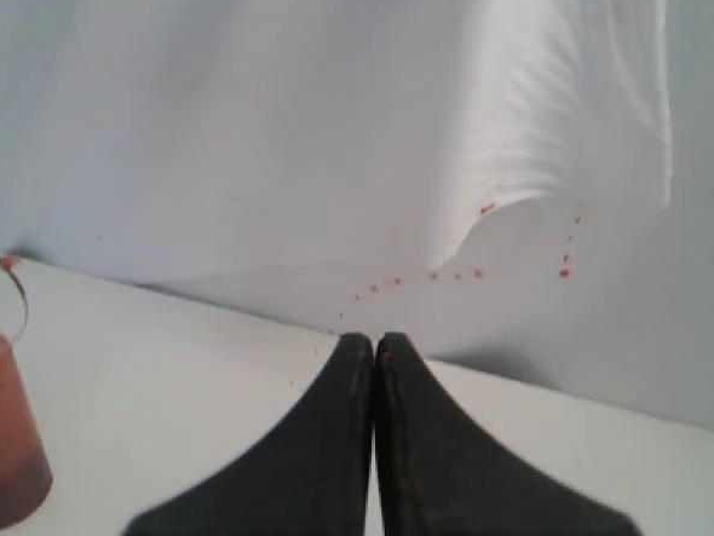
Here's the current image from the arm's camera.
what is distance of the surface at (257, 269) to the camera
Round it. 68 centimetres or so.
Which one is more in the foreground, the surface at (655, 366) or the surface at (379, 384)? The surface at (379, 384).
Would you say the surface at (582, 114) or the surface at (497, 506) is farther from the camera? The surface at (582, 114).
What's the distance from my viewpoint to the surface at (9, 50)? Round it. About 60 centimetres from the camera.
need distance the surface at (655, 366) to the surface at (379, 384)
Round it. The distance is about 57 centimetres.
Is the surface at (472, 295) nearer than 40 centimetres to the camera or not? No.
